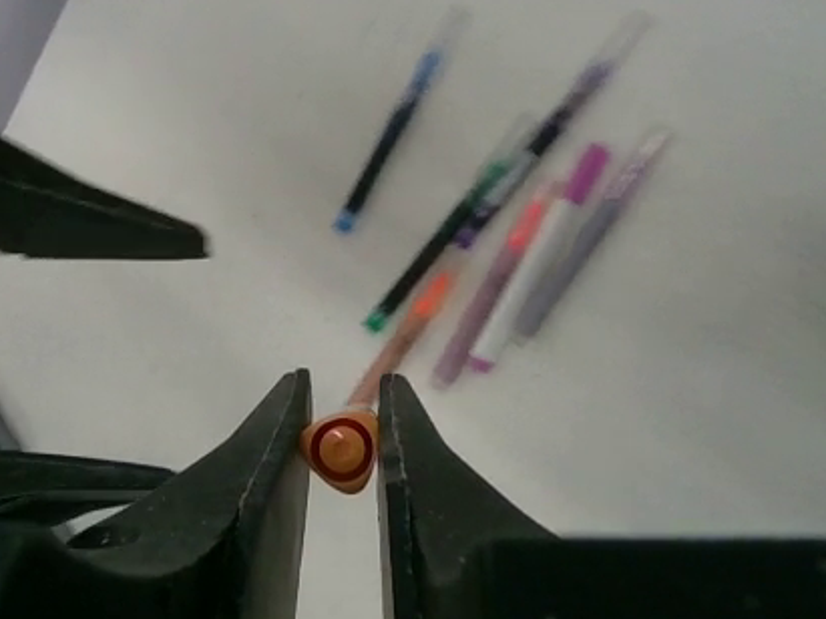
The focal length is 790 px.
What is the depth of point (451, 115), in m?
0.430
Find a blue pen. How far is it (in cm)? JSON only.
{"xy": [431, 63], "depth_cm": 44.3}
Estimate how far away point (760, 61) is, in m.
0.341
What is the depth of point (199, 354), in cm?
51.3
